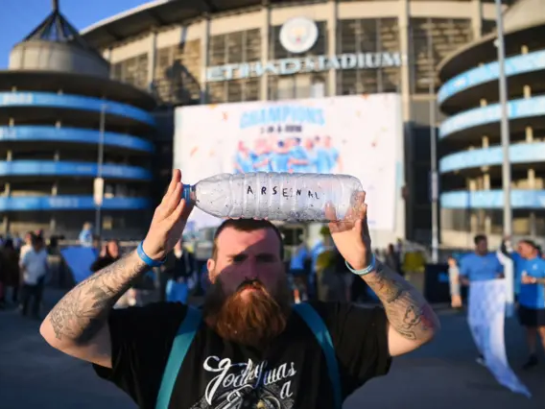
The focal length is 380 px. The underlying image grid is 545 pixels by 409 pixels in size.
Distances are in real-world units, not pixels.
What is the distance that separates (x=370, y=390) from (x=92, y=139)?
34.8 meters

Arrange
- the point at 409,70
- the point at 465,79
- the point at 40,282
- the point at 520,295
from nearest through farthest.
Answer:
the point at 520,295 < the point at 40,282 < the point at 465,79 < the point at 409,70

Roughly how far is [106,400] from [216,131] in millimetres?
18031

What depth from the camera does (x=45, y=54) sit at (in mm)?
35281

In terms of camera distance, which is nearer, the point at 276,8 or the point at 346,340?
the point at 346,340

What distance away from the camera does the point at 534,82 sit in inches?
1112

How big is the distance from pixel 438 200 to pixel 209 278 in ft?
112

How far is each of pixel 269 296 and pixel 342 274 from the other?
310 inches

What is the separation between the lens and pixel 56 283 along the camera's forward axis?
12.3 m

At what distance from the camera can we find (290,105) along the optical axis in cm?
2048

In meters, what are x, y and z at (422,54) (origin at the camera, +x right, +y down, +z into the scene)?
(13.22, -13.24, 34.08)

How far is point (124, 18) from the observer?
39.4 metres

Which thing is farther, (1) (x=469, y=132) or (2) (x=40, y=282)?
(1) (x=469, y=132)

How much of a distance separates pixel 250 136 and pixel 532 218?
19718 mm

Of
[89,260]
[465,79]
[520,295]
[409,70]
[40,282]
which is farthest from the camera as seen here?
[409,70]

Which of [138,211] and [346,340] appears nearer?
[346,340]

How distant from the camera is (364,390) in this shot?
182 inches

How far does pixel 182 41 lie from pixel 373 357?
41637mm

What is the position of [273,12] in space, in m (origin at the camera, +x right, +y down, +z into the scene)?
(0.12, -17.75, 35.40)

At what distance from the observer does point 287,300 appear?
1.70 m

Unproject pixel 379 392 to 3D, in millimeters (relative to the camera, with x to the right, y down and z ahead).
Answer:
(1261, 2215, 4548)

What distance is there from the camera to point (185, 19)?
3894 cm

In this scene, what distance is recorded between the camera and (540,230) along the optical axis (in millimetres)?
26618
